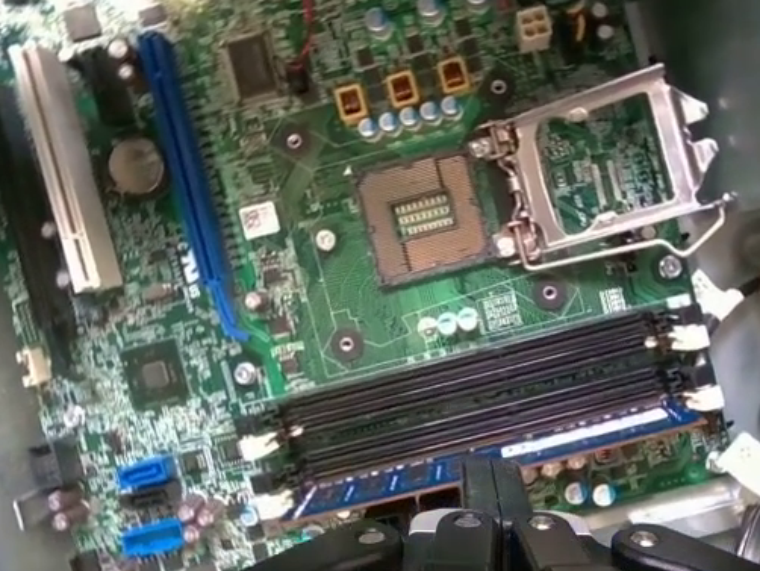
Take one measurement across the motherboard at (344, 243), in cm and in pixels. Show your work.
Actual size ≈ 24.7 cm
Edges: (7, 293), (694, 192)
Apparent size = sqrt((694 - 7)^2 + (293 - 192)^2) = 694 px
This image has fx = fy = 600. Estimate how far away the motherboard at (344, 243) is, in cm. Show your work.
Depth = focal length * actual size / apparent size = 600 * 24.7 / 694 = 21.4 cm
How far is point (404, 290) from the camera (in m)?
0.215
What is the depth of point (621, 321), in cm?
20.8
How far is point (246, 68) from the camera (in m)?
0.213
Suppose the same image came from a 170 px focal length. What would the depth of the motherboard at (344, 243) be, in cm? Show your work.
Depth = focal length * actual size / apparent size = 170 * 24.7 / 694 = 6.1 cm
